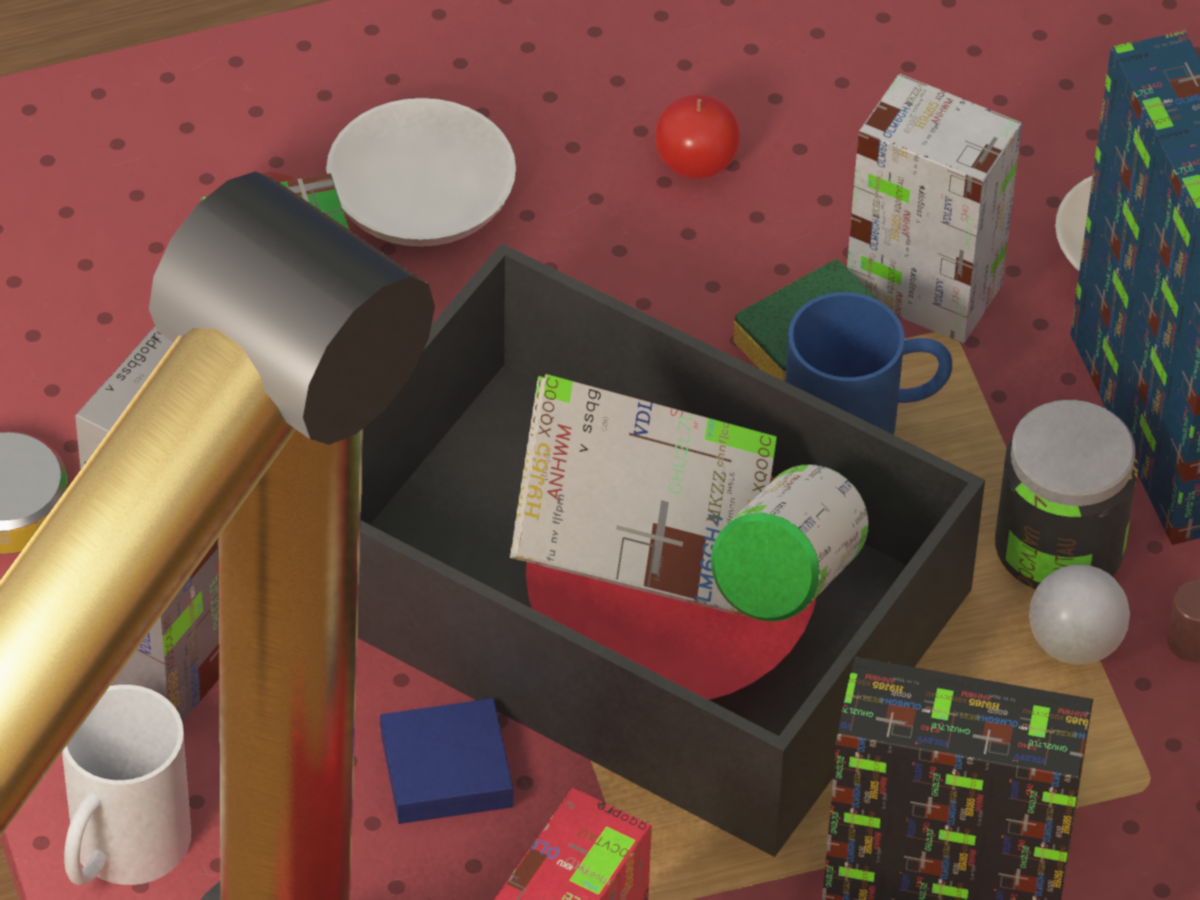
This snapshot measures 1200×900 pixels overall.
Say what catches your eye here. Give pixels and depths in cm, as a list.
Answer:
- jar (1065,491): 332.1 cm
- ball (1079,614): 332.2 cm

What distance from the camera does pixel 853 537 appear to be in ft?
10.784

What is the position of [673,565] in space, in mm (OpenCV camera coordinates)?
(48, 76, 3305)

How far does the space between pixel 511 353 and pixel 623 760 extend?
35.5 cm

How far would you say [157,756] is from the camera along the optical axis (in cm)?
325.6

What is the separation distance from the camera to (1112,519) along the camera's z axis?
10.990ft

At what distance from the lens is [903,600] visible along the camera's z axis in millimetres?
3269

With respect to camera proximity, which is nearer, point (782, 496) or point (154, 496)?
point (154, 496)

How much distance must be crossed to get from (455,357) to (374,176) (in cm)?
24.4

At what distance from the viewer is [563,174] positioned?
363.8 cm

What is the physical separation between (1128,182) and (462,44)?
59.8 centimetres

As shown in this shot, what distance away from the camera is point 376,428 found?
3364 mm

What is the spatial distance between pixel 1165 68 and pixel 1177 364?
19.7cm

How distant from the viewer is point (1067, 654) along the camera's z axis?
333.7cm

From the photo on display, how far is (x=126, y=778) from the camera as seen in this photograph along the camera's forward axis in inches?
129.25

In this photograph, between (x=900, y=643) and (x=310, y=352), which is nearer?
(x=310, y=352)

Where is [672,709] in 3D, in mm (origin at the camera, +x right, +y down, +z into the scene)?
(46, 166, 3215)

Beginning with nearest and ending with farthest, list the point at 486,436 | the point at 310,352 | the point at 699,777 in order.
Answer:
the point at 310,352
the point at 699,777
the point at 486,436
